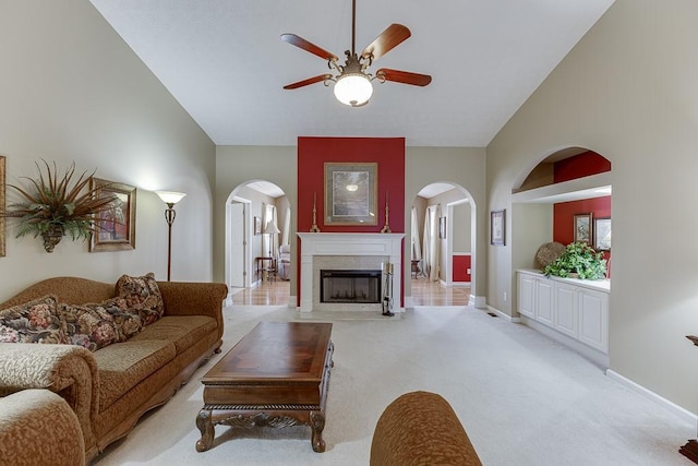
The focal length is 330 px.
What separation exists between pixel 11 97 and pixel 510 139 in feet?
18.4

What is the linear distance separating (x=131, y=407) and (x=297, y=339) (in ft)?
3.86

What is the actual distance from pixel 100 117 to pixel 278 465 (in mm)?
3448

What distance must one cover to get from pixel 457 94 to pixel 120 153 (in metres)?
4.24

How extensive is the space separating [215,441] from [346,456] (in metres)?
0.85

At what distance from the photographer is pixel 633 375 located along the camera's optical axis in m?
2.91

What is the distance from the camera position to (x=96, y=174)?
10.4 ft

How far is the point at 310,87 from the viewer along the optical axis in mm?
4496

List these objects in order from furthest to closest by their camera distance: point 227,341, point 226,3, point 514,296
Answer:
point 514,296, point 227,341, point 226,3

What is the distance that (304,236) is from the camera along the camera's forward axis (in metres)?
5.47

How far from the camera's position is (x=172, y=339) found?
8.91 feet

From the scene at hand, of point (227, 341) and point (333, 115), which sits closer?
point (227, 341)

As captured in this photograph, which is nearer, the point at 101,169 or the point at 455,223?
the point at 101,169

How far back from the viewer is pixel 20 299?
2355 millimetres

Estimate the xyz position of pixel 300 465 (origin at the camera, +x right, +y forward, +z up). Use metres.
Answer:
(-0.28, 1.92, -1.35)

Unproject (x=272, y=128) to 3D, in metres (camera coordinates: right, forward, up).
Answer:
(-1.26, 5.40, 1.71)

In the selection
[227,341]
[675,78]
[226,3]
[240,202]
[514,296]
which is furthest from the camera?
[240,202]

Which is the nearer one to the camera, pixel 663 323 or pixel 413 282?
pixel 663 323

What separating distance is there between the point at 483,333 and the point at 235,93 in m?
4.72

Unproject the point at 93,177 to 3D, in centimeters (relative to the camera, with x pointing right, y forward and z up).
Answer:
(-242, 312, 53)

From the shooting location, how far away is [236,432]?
2.21m

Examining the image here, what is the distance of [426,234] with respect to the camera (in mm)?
10109

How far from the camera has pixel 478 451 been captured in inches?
81.5
